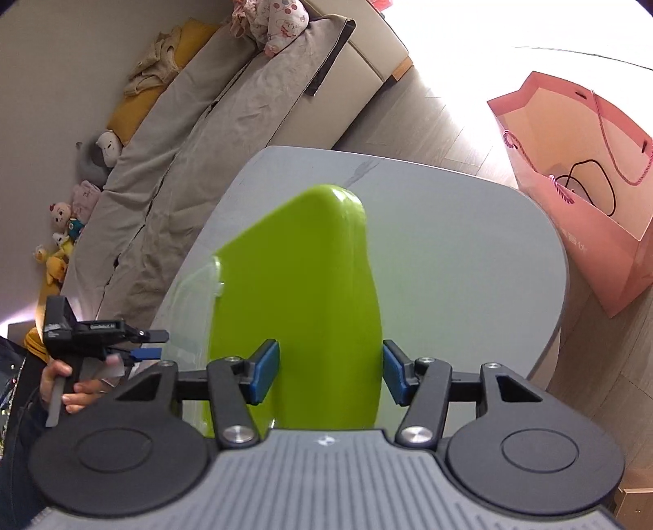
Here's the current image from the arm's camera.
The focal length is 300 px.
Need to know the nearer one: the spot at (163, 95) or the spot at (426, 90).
spot at (426, 90)

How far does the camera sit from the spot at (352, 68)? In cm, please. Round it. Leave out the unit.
89

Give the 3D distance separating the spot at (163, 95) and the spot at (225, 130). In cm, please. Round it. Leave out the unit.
67

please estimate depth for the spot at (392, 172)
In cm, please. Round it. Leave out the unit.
25

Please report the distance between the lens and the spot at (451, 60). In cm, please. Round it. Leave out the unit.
87

